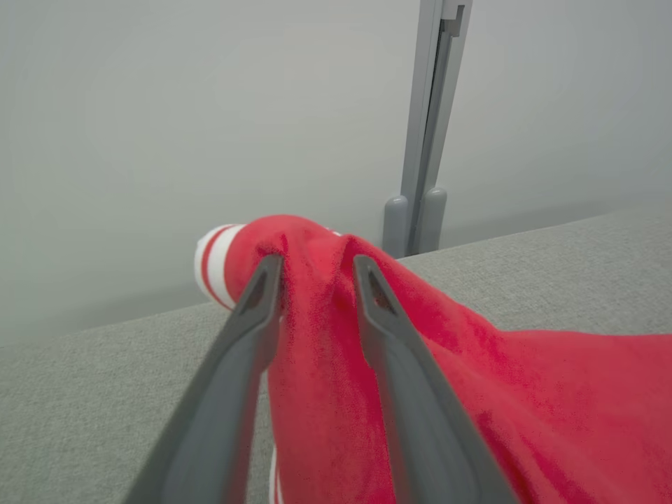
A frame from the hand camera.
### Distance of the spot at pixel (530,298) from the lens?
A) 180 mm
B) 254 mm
B) 254 mm

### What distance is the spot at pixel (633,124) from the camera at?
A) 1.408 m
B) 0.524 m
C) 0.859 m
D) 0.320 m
B) 0.524 m

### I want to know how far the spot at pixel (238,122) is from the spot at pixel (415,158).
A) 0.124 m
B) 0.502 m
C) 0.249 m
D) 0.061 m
C) 0.249 m

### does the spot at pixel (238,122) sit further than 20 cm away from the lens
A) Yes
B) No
A) Yes

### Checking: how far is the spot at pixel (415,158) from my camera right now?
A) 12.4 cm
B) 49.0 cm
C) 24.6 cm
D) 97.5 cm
B) 49.0 cm

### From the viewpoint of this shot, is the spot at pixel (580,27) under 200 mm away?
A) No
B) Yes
A) No

